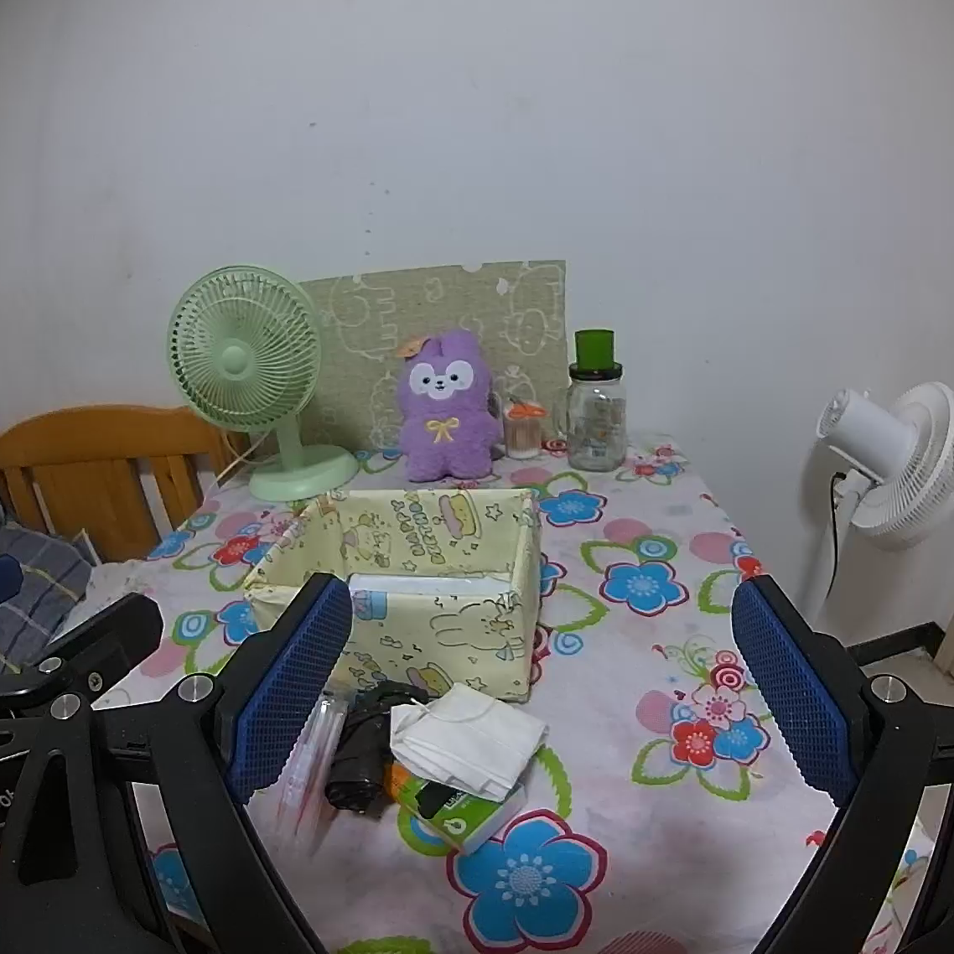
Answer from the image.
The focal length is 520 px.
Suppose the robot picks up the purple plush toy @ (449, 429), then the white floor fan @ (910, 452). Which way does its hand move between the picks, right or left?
right
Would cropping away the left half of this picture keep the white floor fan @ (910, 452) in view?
yes
